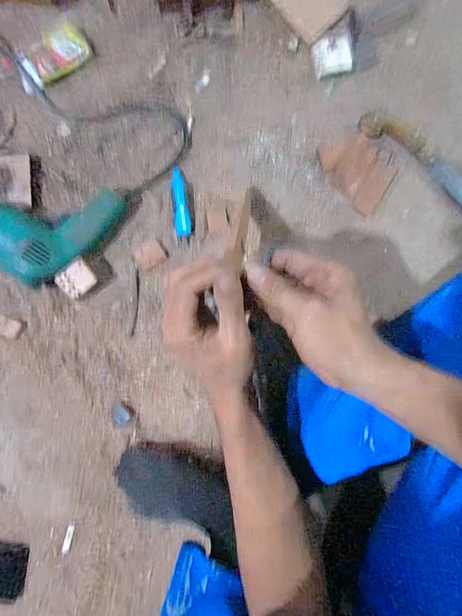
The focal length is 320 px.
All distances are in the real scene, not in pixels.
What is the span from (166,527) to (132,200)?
0.487 metres

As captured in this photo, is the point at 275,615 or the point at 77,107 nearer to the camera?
the point at 275,615

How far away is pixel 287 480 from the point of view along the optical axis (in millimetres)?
318

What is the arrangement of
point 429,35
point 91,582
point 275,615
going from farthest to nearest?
point 429,35 → point 91,582 → point 275,615

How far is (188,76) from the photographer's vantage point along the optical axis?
1.655ft

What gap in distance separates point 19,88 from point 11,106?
3.1 centimetres

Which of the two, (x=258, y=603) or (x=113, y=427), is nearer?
(x=258, y=603)

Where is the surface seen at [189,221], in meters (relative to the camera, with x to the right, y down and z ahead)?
(-0.061, -0.128, 0.482)

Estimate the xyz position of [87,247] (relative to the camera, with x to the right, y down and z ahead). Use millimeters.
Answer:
(-209, -88, 473)

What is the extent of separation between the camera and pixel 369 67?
0.511 meters

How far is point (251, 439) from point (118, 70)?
22.13 inches

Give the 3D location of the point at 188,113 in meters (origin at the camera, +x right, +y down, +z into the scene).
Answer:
(-0.065, -0.299, 0.499)

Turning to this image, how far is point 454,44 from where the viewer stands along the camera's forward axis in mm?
521

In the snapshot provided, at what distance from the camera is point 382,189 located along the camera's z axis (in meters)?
0.483

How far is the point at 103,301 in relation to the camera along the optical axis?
480 mm

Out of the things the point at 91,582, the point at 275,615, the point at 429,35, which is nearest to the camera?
the point at 275,615

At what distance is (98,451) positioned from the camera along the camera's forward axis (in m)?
0.476

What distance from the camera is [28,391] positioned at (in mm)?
480

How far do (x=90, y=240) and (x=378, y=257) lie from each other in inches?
16.85

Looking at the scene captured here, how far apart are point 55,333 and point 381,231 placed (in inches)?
20.14

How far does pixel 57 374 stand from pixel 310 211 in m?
0.451

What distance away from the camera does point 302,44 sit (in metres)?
0.504
